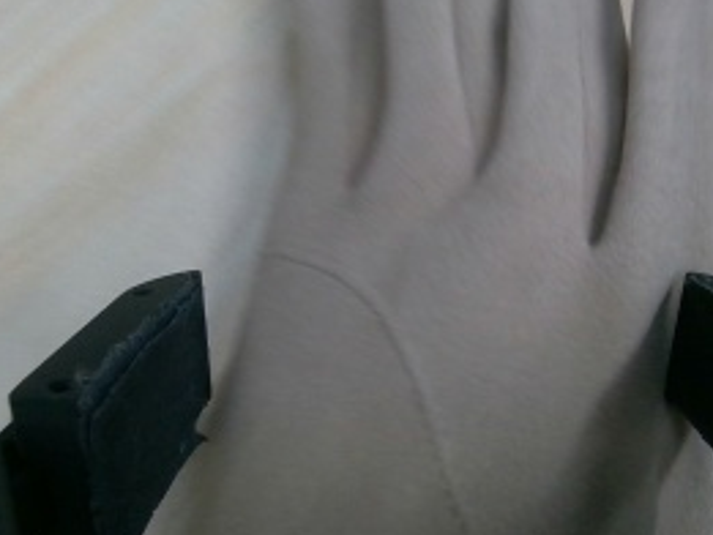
> If you measured from the camera, would the spot at (170, 454) or the spot at (222, 94) be closer? Answer in a sentence.
Comparing the spot at (170, 454) with the spot at (222, 94), the nearer to the camera is the spot at (170, 454).
> If you measured from the camera, would the glove at pixel (465, 350) or the spot at (383, 72) be closer? Answer in a sentence.
Comparing the glove at pixel (465, 350) with the spot at (383, 72), the nearer to the camera is the glove at pixel (465, 350).
> If you measured from the camera, would the spot at (42, 110) or the spot at (383, 479) be closer? Answer in a sentence.
Comparing the spot at (42, 110) with the spot at (383, 479), the nearer to the camera is the spot at (383, 479).
> How far does the camera sit from the spot at (383, 137), in centimeters? Answer in a sentence.
From the lens, the spot at (383, 137) is about 12.1 centimetres away.
> Tell me the distance between the camera and the spot at (490, 118). (Unit: centimeters) Answer in a sentence.
Relative to the camera, the spot at (490, 118) sits at a depth of 12.7 centimetres.
